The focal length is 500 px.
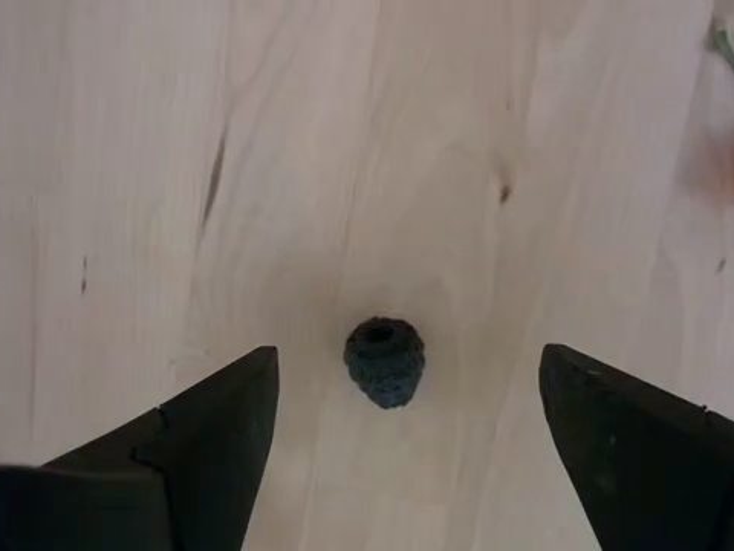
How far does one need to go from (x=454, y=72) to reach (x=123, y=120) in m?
0.097

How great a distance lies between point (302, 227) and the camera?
147 mm

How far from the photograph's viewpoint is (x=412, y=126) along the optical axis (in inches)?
5.66

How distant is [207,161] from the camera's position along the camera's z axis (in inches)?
5.69

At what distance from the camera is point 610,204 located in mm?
146

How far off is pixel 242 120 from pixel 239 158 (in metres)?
0.011

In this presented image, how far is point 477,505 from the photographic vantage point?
6.18 inches

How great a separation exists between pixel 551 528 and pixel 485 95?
5.32 inches

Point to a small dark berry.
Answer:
(386,361)

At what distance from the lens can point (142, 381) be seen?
0.151m

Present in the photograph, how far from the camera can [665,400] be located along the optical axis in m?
0.077

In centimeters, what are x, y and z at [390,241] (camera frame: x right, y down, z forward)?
(0.7, -1.0, 14.7)

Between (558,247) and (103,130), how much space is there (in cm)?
13.9

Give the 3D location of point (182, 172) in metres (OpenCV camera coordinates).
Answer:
(-0.055, -0.031, 0.145)

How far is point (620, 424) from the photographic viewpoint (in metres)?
0.078
